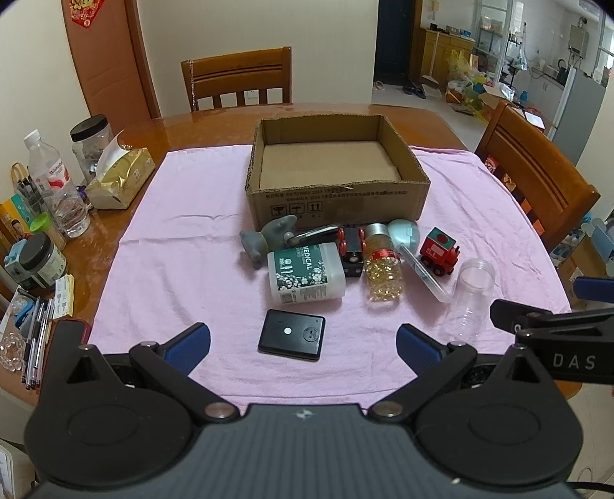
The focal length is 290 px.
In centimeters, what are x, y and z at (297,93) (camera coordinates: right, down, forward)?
(-4.7, -130.5, 200.5)

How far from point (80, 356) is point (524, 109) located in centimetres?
424.6

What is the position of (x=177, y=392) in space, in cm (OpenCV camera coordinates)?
(-3.3, 3.6, 6.5)

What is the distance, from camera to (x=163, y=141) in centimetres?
61.4

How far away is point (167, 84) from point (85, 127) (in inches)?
75.39

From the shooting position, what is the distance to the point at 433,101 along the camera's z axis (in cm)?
278.7

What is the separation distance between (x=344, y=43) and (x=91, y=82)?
1.752m

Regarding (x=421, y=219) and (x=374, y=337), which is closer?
(x=374, y=337)

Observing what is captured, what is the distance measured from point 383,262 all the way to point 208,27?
86.47 inches

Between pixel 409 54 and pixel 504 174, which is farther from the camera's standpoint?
pixel 409 54

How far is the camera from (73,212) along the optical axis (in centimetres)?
39.4

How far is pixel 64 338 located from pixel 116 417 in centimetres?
38.1

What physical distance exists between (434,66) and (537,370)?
4.100m

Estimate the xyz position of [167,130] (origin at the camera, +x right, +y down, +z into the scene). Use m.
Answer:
(-0.370, -0.345, 0.657)

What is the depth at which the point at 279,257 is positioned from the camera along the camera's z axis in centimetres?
33.0

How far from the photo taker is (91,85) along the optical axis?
110.5 centimetres

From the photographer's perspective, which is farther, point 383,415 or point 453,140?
point 453,140

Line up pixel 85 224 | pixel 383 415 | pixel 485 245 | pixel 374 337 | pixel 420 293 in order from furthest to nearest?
pixel 85 224 > pixel 485 245 > pixel 420 293 > pixel 374 337 > pixel 383 415

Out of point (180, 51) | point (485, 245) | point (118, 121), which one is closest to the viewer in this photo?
point (485, 245)

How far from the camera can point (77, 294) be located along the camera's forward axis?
0.342 m

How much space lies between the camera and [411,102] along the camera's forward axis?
2711 millimetres

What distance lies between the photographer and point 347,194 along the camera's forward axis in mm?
363

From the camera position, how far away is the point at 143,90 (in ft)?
5.606
